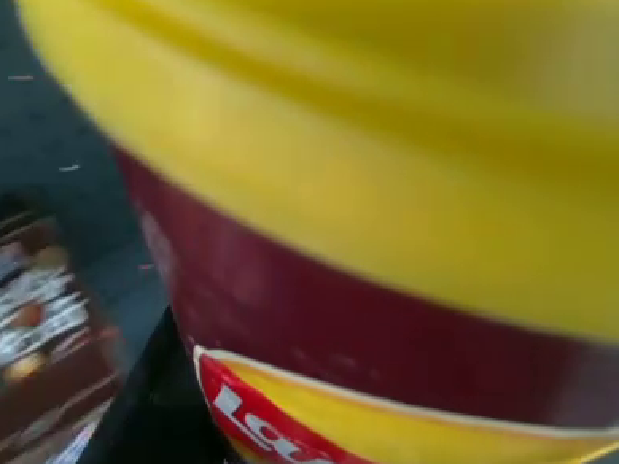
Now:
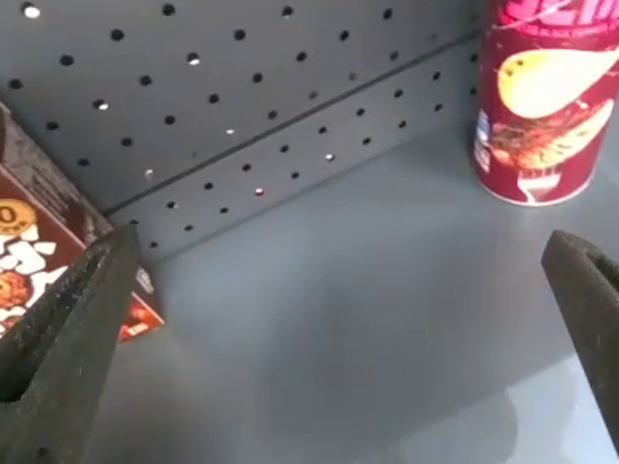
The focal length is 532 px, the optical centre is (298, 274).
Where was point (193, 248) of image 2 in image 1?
[127, 293]
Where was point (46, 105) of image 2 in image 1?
[52, 197]
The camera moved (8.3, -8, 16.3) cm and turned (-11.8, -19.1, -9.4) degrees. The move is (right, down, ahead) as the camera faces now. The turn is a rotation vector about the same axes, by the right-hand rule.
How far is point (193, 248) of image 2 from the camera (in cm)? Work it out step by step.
Match in image 1: (127, 293)
Lens distortion: small
Corrected for the turn = (127, 293) rotated by (11.8, 19.1, 9.4) degrees = (317, 171)
Parallax in x = 317 - 193 = 124 px
Pixels from centre = 317 - 298 = 19 px
Depth = (focal length × move right - pixels from centre × move ahead) / parallax = (532 × 8.3 - 19 × 16.3) / 124 = (4415.6 - 309.7) / 124 = 4105.9 / 124 = 33.1 cm
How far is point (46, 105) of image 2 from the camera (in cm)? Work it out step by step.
Match in image 1: (52, 197)
Lens distortion: small
Corrected for the turn = (52, 197) rotated by (11.8, 19.1, 9.4) degrees = (261, 67)
Parallax in x = 261 - 46 = 215 px
Pixels from centre = 261 - 298 = -37 px
Depth = (focal length × move right - pixels from centre × move ahead) / parallax = (532 × 8.3 - (-37) × 16.3) / 215 = (4415.6 - (-603.1)) / 215 = 5018.7 / 215 = 23.3 cm
